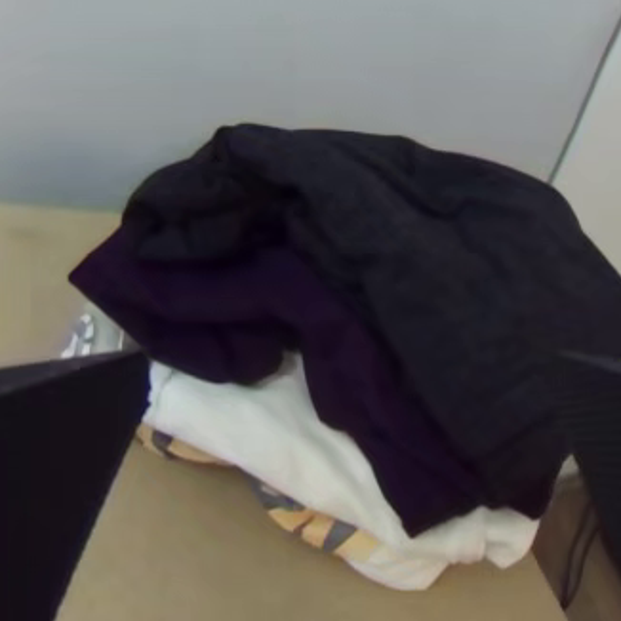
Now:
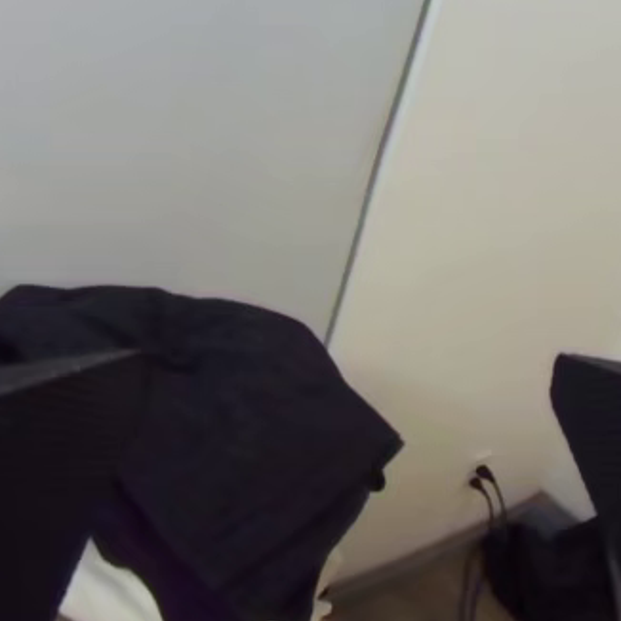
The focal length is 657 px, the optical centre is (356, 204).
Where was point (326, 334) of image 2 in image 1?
hidden
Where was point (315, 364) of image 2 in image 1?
[573, 229]
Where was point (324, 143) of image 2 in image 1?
[549, 34]
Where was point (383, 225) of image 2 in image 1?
[591, 130]
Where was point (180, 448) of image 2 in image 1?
[453, 292]
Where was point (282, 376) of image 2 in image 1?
[548, 236]
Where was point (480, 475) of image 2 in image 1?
out of view
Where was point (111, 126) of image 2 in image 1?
out of view
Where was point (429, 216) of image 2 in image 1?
out of view
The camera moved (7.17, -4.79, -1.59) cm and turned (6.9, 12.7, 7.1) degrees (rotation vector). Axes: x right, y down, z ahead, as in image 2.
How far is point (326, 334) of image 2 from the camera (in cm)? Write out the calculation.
Same point in image 1: hidden, so can't triangulate
Depth ≈ 88.2 cm
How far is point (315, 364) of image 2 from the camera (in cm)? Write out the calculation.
Same point in image 1: (573, 229)
Lens distortion: too large to triangulate
Depth ≈ 39.2 cm
